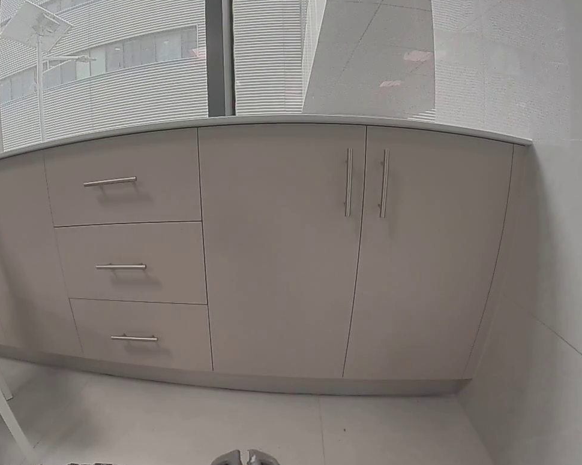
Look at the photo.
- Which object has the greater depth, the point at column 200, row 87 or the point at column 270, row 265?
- the point at column 200, row 87
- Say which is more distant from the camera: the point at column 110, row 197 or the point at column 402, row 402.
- the point at column 402, row 402
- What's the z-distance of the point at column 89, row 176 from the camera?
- 70.3 centimeters
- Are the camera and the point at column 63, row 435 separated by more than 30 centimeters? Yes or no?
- yes
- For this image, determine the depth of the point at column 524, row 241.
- 70.0 centimeters
